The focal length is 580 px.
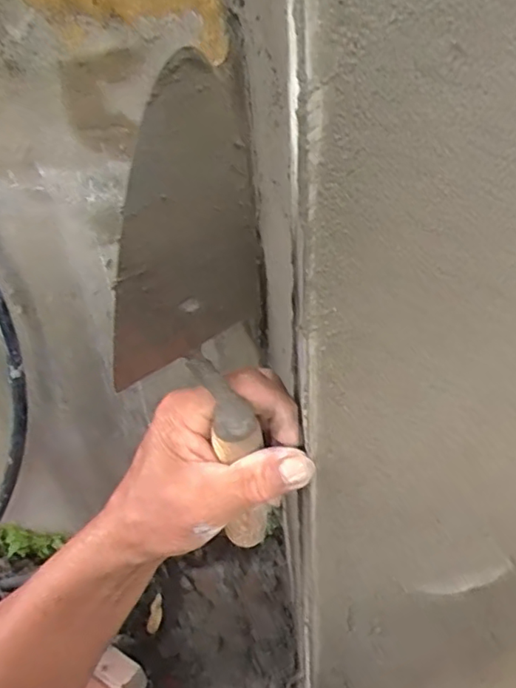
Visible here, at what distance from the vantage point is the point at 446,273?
222mm

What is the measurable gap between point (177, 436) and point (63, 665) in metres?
0.17

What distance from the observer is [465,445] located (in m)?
0.27

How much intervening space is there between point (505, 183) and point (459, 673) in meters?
0.36

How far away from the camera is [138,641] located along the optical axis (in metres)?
0.99

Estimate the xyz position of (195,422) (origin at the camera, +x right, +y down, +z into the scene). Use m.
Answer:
(-0.033, 0.042, 0.309)

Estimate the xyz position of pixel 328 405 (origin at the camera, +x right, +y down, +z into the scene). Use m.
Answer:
(0.033, 0.028, 0.270)

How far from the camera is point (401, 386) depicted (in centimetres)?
25.5

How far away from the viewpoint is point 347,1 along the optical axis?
0.562 feet

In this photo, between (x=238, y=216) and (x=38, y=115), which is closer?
(x=238, y=216)

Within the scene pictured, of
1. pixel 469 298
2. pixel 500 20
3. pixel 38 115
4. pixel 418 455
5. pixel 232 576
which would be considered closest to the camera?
pixel 500 20

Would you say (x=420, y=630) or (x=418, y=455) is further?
(x=420, y=630)

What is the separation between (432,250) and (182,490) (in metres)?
0.18

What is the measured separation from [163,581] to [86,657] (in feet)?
2.57

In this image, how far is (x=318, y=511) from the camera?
0.32m

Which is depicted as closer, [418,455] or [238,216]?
[238,216]

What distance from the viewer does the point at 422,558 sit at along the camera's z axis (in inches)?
13.02

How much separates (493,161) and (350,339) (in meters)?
0.09

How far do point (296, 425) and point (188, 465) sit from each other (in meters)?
0.06

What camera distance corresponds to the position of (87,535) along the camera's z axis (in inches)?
13.21

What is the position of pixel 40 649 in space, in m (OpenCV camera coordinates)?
(-0.130, 0.183, 0.344)

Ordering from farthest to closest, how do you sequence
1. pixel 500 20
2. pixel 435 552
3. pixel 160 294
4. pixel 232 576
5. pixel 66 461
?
pixel 232 576 → pixel 66 461 → pixel 435 552 → pixel 160 294 → pixel 500 20

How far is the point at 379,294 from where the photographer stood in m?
0.23
